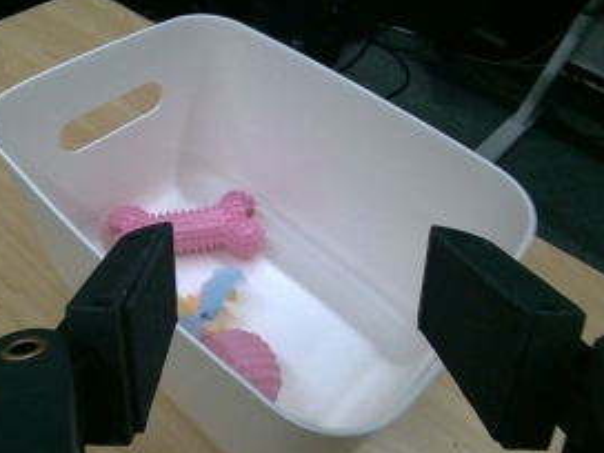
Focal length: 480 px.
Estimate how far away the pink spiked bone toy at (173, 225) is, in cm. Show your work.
Actual span: about 11.4 cm
Endpoints: (107, 225), (258, 225)
Span in pixels = 258 - 107 = 151 px
Depth = focal length * actual span / span in pixels = 480 * 11.4 / 151 = 36.2 cm
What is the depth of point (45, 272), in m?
0.367
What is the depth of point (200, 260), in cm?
37.6
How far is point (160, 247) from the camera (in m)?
0.093
